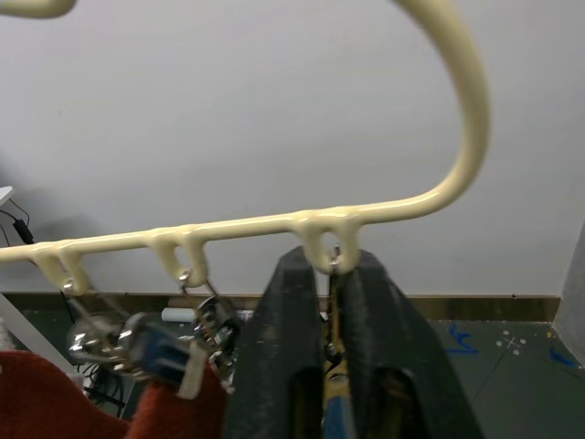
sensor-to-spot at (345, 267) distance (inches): 3.4
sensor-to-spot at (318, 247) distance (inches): 3.5
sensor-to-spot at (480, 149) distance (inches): 3.1
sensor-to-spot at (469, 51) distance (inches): 2.8
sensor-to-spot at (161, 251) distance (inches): 4.0
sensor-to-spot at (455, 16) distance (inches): 2.8
